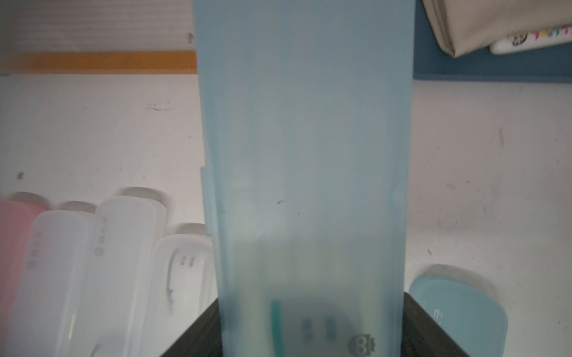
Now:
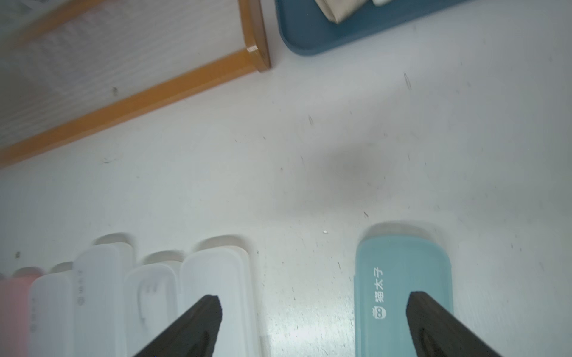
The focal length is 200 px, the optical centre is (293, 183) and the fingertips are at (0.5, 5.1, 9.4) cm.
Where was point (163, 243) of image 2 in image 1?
[206, 216]
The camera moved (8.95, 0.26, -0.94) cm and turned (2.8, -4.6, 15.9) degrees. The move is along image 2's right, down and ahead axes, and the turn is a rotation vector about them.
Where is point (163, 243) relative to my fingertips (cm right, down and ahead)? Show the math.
Same point in image 1: (206, 216)
Lens distortion: small
Corrected for the turn = (206, 216) rotated by (-2.8, 4.6, -15.9) degrees = (237, 245)
Disparity in x = 237 - 163 = 74 px
Pixels from centre = 237 - 293 = -56 px
Depth = (focal length * move right - pixels from centre * move ahead) / disparity = (200 * 8.95 - (-56) * (-0.94)) / 74 = (1790 - 52.64) / 74 = 1737.36 / 74 = 23.5 cm
Right of the camera ~ -15.4 cm
Down from the camera ~ 6.6 cm
From the fingertips = (right, down, depth) - fingertips = (-15.4, 6.6, 23.5) - (0.5, 5.1, 9.4) = (-15.9, 1.5, 14.1) cm
Between the fingers? no
